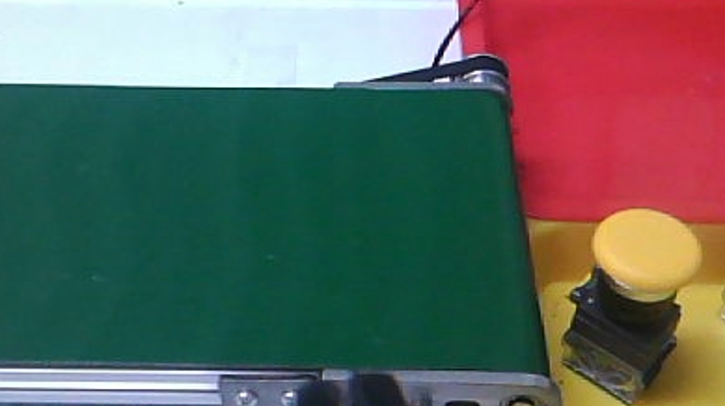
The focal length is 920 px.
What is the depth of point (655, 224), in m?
0.341
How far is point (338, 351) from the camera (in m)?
0.314
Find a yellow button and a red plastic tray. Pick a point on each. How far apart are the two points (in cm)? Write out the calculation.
Yellow button: at (643, 248), depth ≈ 33.3 cm
Red plastic tray: at (697, 64), depth ≈ 53.5 cm
Offset in the image plane ≈ 13.7 cm
Depth offset = 53.5 - 33.3 = 20.2 cm
Total distance = √(offset in the image plane² + depth offset²) = √(13.7² + 20.2²) = 24.4 cm
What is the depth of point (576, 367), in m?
0.385
